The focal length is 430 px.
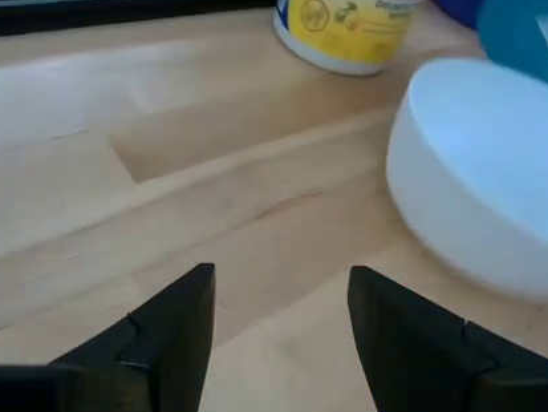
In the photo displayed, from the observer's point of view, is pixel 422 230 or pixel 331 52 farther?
pixel 331 52

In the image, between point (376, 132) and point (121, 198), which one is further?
point (376, 132)

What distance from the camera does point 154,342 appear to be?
0.208 ft

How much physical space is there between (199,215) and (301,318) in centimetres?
6.9

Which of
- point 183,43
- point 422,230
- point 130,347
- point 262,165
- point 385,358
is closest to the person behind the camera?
point 130,347

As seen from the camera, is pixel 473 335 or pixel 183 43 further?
pixel 183 43

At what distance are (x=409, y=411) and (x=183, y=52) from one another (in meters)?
0.274

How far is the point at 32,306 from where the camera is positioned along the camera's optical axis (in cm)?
15.8

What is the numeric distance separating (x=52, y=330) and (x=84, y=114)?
12.3cm

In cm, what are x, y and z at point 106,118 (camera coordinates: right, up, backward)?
(-9.3, 4.8, -23.2)

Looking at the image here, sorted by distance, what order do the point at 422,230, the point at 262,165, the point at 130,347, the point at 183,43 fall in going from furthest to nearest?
the point at 183,43 > the point at 262,165 > the point at 422,230 > the point at 130,347

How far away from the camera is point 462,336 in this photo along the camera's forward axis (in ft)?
0.230

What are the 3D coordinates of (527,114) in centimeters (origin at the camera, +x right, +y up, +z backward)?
(15.4, 5.5, -27.3)

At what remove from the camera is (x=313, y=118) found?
0.290 m

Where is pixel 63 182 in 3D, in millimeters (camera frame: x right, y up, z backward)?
(-101, 11, -197)

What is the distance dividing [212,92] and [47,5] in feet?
0.382

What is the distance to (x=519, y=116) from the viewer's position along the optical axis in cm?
27.3

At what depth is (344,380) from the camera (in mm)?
181

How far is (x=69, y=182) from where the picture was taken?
19.8cm

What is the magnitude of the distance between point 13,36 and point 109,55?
58 millimetres

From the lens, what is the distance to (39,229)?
0.178 meters

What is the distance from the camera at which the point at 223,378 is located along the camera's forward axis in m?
0.165

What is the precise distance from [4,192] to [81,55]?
11.6 centimetres
